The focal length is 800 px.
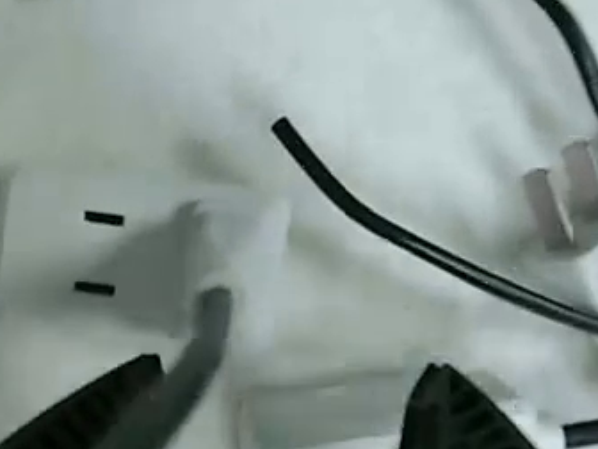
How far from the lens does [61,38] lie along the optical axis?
155 mm

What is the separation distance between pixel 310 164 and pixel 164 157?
2.8 cm

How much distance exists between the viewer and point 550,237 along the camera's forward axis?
0.536ft

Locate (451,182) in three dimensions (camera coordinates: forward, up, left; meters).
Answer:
(0.166, 0.008, -0.030)

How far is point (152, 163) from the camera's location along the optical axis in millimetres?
156

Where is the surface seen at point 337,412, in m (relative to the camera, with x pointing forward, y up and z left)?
(0.147, -0.035, -0.007)

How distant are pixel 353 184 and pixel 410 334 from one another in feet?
0.104

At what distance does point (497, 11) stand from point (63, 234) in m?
0.098

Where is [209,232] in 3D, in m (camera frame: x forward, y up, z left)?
(0.143, -0.001, 0.016)

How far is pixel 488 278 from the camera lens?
0.156 meters

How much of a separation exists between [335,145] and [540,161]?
0.042m

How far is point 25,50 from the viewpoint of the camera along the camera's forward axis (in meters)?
0.154

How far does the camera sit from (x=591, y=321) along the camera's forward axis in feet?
0.518

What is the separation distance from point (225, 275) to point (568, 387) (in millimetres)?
75

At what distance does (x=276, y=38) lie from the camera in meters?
0.163

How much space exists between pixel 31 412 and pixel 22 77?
64mm

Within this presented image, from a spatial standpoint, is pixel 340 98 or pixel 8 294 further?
pixel 340 98

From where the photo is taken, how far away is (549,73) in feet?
0.565

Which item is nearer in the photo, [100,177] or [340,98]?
[100,177]

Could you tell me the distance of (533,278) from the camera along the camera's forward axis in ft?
0.547
